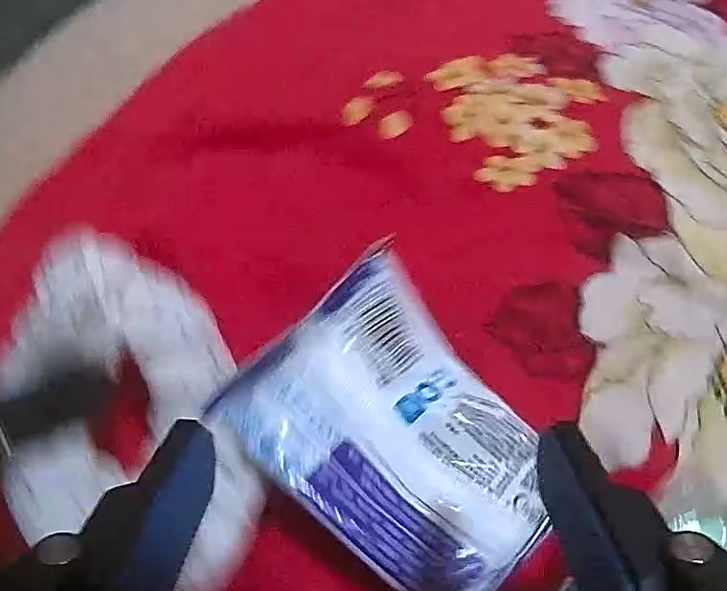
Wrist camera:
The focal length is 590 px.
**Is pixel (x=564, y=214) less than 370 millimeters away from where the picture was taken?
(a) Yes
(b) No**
a

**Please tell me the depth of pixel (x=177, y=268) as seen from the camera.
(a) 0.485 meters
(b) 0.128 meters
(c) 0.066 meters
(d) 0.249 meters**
d

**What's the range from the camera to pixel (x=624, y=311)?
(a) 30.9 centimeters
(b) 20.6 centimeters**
b

